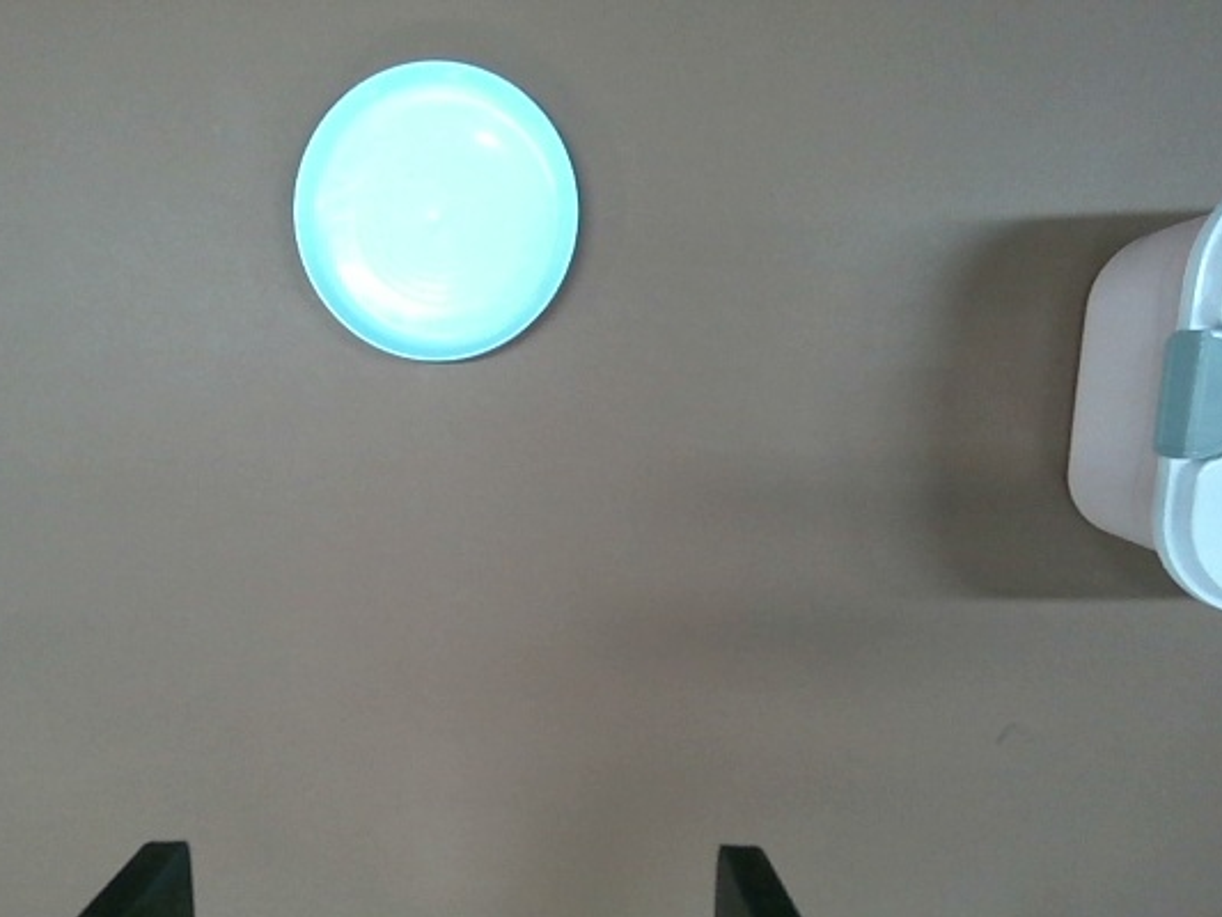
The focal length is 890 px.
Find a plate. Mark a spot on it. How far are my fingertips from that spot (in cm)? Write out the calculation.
Where the fingertips would meet: pixel (453, 896), depth ≈ 16.4 cm
Plate: pixel (439, 189), depth ≈ 58.2 cm
Forward = object depth - fingertip depth = 58.2 - 16.4 = 41.8 cm
Right of the fingertips ≈ -3.6 cm
Down from the fingertips ≈ -30.6 cm
Straight-line distance = sqrt(forward^2 + right^2 + down^2) = sqrt(41.8^2 + (-3.6)^2 + (-30.6)^2) = 51.9 cm
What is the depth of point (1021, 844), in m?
0.670
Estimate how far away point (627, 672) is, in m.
0.652
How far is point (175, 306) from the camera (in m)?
0.609
